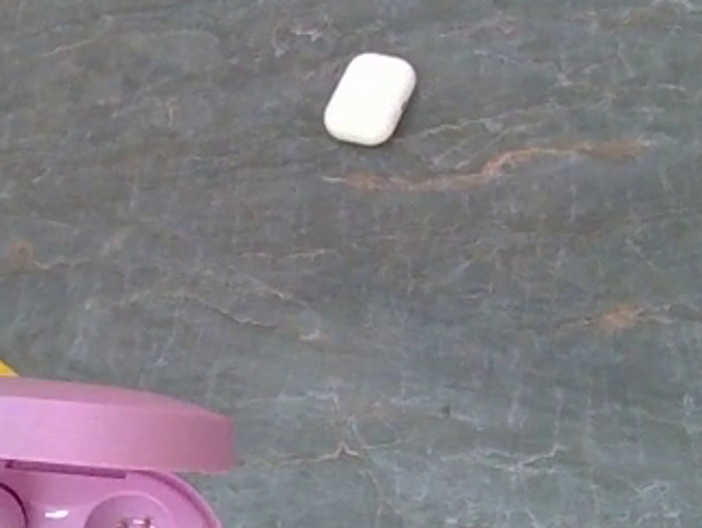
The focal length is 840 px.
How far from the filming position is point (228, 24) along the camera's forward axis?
597mm

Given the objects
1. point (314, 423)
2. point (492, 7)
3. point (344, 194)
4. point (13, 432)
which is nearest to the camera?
point (13, 432)

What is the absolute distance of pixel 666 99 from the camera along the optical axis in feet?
1.59

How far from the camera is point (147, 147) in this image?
0.57 metres

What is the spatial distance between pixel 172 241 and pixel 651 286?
0.909 feet

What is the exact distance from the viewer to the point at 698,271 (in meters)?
0.44

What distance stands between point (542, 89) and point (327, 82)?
0.13 m

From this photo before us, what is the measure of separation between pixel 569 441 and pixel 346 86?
0.803ft

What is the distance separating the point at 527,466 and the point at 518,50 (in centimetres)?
25.2

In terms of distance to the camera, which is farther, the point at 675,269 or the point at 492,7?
the point at 492,7

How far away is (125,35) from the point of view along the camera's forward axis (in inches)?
24.47

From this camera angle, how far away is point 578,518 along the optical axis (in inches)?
15.58

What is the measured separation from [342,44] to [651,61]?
18.8 centimetres

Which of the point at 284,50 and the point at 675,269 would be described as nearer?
the point at 675,269

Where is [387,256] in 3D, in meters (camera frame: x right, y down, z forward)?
(0.020, -0.004, 0.482)

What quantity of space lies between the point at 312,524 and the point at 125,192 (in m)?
0.26

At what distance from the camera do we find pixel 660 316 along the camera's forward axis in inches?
16.93

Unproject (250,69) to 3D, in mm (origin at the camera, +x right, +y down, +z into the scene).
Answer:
(-69, -132, 573)

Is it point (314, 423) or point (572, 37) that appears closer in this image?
point (314, 423)

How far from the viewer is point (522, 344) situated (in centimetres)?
44.0

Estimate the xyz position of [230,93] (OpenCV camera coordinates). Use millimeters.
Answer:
(-82, -115, 568)

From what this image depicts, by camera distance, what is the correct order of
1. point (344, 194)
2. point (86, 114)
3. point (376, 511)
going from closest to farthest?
1. point (376, 511)
2. point (344, 194)
3. point (86, 114)

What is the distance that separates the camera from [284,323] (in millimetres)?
479
